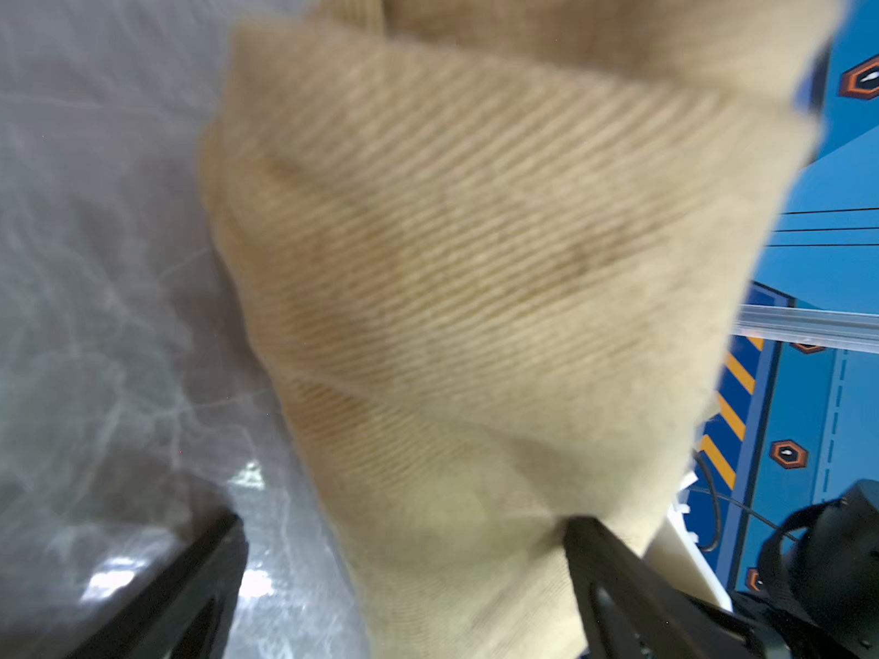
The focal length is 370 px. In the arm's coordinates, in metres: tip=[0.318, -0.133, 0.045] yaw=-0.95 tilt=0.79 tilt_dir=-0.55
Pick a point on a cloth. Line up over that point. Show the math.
Cloth: at (495, 184)
Where the gripper would land: (344, 480)
Error right in the picture ~ -0.015 m, ignoring height (the point only appears right of the landing spot because of the viewpoint)
Error up in the picture ~ 0.075 m
Picture right, in the arm's axes = (cos(yaw), sin(yaw)) = (cos(-0.95), sin(-0.95)) = (0.582, -0.813)
Picture up, in the arm's axes = (-sin(yaw), cos(yaw)) = (0.813, 0.582)
Move = error right * picture right + error up * picture up = -0.015 * (0.582, -0.813) + 0.075 * (0.813, 0.582) = (0.052, 0.056) m
Goal = tip + move = (0.318, -0.133) + (0.052, 0.056) = (0.370, -0.077) m
Distance to move = sqrt(0.052**2 + 0.056**2) = 0.076 m
Lined up before the move (within 0.02 m)? 0.076 >= 0.02, so no
